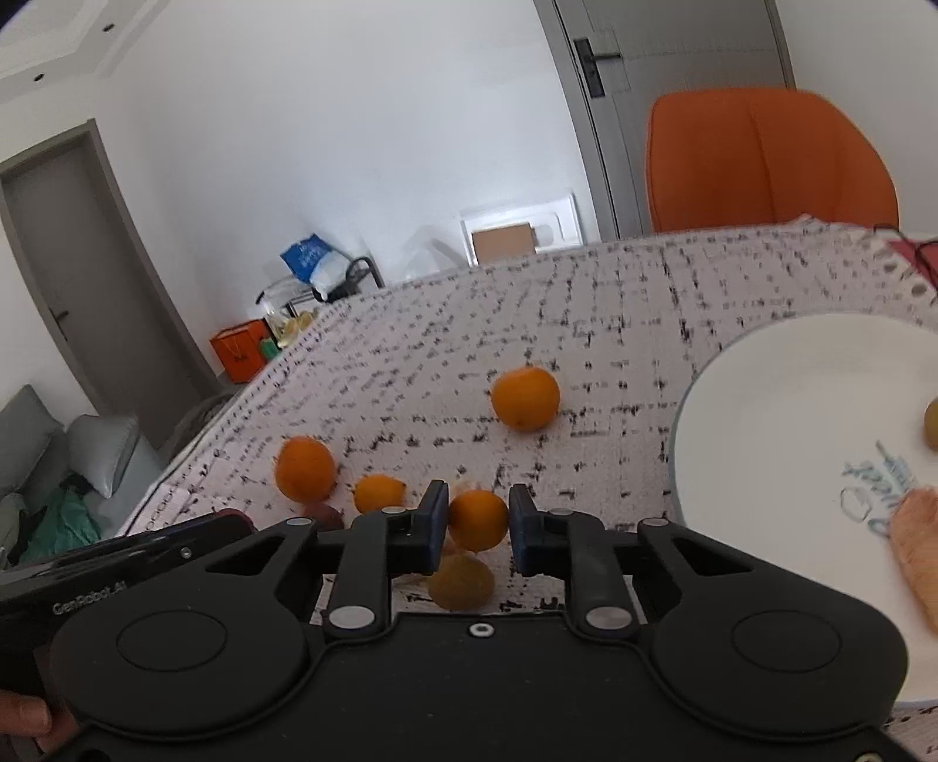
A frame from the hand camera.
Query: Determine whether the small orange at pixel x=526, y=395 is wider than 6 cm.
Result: Nope
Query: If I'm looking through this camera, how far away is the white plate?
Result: 17.1 cm
